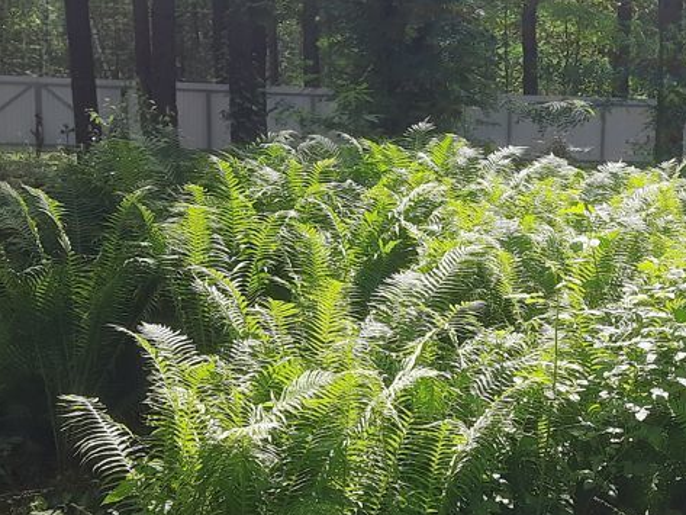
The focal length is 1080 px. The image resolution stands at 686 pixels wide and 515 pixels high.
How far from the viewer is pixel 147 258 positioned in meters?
7.11

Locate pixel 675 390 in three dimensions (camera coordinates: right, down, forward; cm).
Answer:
(141, 57, 444)

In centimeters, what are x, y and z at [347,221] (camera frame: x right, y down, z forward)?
(4, -24, 739)

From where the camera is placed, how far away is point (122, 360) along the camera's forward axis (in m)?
7.49

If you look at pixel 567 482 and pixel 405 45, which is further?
pixel 405 45

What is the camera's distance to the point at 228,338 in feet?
21.5

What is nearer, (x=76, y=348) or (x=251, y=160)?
(x=76, y=348)

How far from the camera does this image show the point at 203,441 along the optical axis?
3.92m

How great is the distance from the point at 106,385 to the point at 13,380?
1.84 feet

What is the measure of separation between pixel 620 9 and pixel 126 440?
86.3 ft

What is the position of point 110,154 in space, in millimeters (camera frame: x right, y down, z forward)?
(-1912, -864, 9662)

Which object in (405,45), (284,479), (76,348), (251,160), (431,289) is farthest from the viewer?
(405,45)

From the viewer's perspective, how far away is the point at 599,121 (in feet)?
86.4

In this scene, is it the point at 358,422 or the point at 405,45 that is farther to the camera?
the point at 405,45

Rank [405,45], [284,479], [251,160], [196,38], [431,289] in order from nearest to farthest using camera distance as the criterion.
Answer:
[284,479] → [431,289] → [251,160] → [405,45] → [196,38]

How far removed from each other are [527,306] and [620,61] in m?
20.0

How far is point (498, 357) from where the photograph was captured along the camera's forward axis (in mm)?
4854

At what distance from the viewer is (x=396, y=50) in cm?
1497

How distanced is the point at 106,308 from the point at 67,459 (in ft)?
3.10

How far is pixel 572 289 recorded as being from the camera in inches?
219

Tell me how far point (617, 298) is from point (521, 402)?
1.71 meters

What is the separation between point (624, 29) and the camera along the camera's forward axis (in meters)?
24.6

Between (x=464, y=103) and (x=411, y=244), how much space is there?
8476 mm
